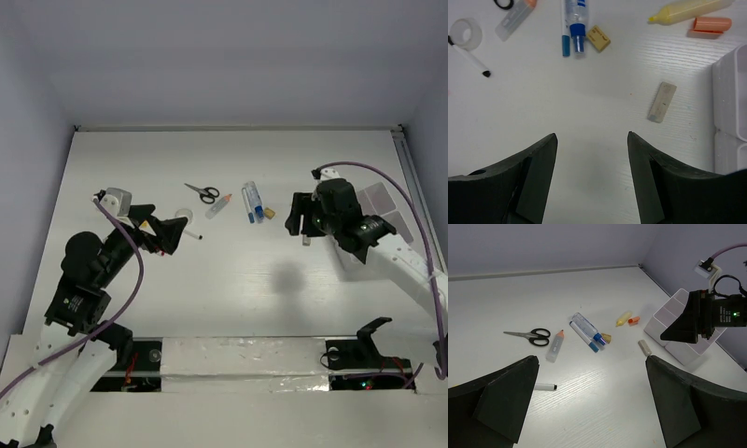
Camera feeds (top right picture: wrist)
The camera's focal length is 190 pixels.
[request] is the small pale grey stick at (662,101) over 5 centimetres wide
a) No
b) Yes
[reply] a)
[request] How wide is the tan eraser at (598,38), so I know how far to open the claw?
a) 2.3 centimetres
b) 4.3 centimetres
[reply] a)
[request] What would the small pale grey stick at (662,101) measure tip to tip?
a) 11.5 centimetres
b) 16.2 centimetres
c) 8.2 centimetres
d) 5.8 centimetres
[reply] d)
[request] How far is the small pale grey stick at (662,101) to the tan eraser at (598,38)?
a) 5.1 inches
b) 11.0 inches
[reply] a)
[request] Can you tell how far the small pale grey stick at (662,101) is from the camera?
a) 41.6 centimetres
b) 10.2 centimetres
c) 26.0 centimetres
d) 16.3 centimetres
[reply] c)
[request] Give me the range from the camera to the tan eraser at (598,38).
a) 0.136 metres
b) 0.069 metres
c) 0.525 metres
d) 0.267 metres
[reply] d)
